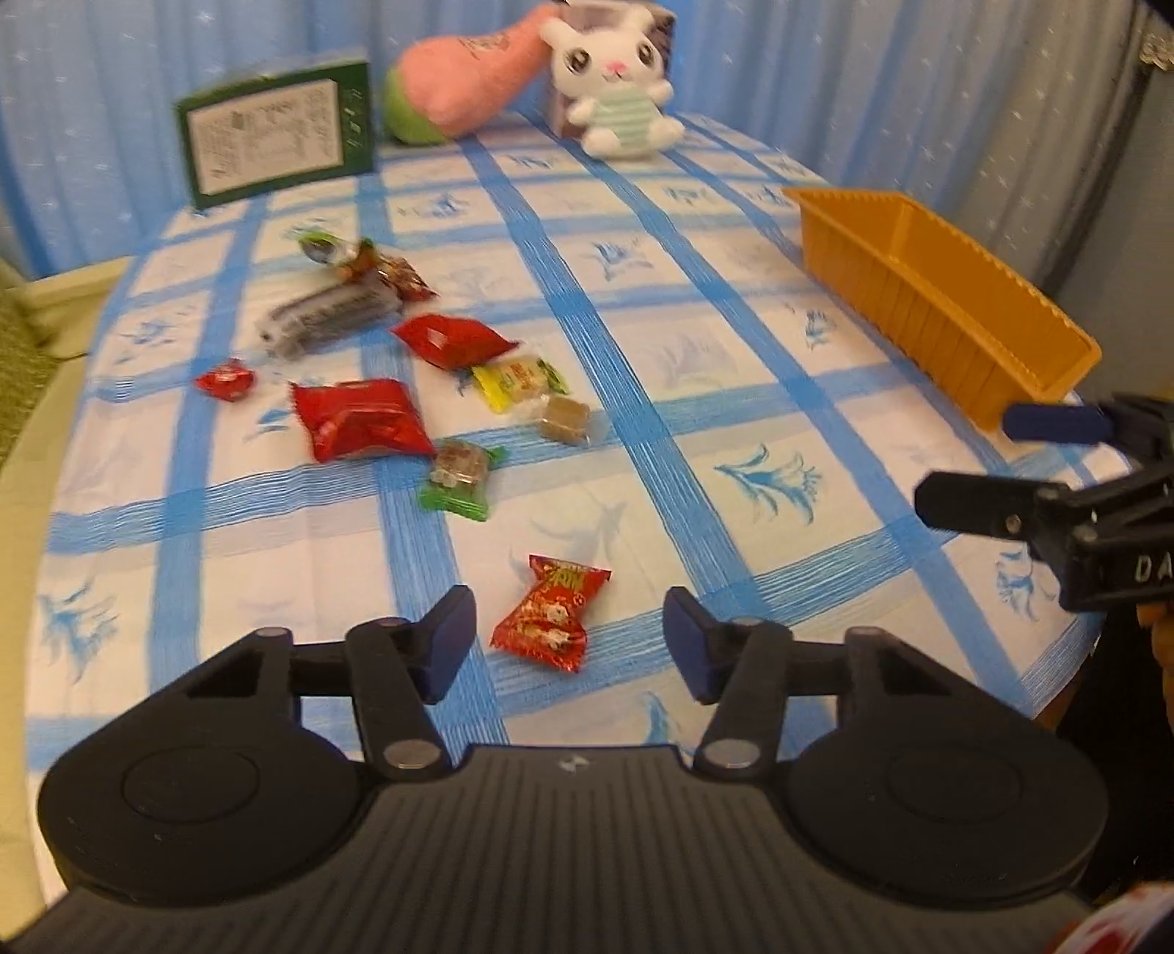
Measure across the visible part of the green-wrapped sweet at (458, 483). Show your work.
Actual size ≈ 3.2 cm
Endpoints: (452, 513), (469, 442)
Apparent size = sqrt((469 - 452)^2 + (513 - 442)^2) = 73 px
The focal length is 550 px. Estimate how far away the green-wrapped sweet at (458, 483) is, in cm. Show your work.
Distance from the camera = focal length * actual size / apparent size = 550 * 3.2 / 73 = 24.1 cm
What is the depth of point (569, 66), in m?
0.47
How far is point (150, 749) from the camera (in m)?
0.05
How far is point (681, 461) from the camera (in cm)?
26.7
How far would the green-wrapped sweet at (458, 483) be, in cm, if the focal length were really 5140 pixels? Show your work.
Distance from the camera = focal length * actual size / apparent size = 5140 * 3.2 / 73 = 225.3 cm
